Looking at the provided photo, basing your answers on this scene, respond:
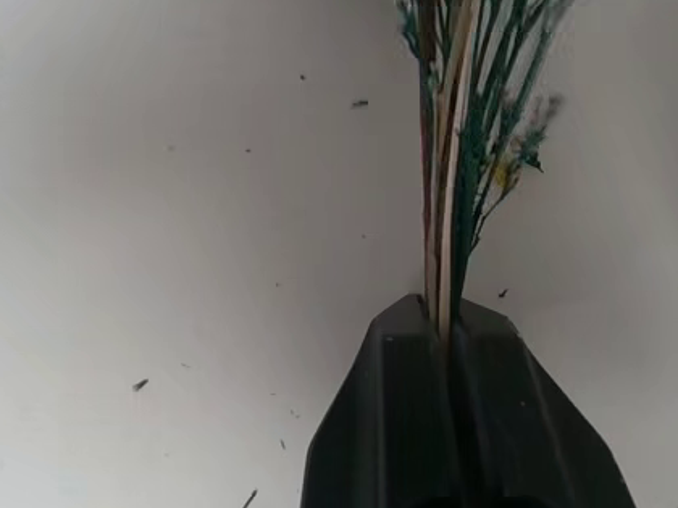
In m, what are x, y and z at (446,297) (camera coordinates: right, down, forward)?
(0.015, 0.006, 0.090)

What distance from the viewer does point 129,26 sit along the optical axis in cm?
9.9

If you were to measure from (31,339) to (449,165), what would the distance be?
0.244 ft

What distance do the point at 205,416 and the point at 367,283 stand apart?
37mm

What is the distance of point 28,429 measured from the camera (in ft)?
0.364

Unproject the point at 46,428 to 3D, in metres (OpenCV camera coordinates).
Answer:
(-0.051, 0.030, 0.111)

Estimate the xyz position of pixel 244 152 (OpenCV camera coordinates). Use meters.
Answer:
(-0.015, -0.016, 0.103)

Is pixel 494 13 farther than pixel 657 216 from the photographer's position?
No

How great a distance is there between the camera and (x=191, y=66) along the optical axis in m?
0.100

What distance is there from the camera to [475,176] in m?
0.087

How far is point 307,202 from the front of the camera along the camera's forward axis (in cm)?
10.4

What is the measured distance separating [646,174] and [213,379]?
3.28 inches

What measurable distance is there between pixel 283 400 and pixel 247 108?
50 millimetres

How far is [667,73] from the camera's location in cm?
10.7

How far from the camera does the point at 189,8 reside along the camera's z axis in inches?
3.88

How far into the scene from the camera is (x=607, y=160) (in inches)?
4.23

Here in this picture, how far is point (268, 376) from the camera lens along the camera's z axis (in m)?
0.110

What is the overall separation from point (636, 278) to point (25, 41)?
0.109 meters
